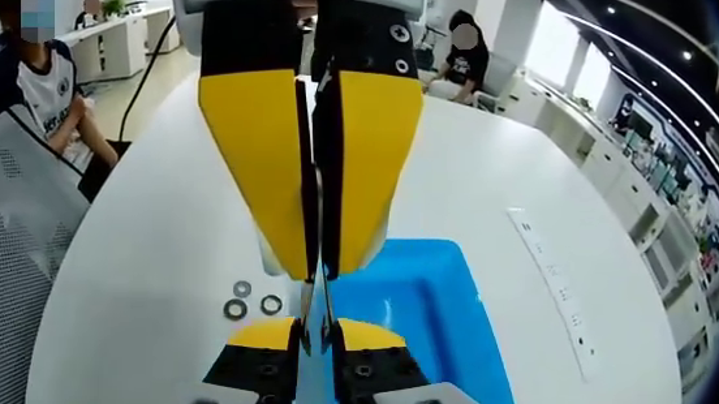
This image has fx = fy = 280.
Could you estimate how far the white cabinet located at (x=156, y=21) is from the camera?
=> about 107.6 inches
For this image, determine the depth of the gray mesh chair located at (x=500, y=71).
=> about 66.6 inches
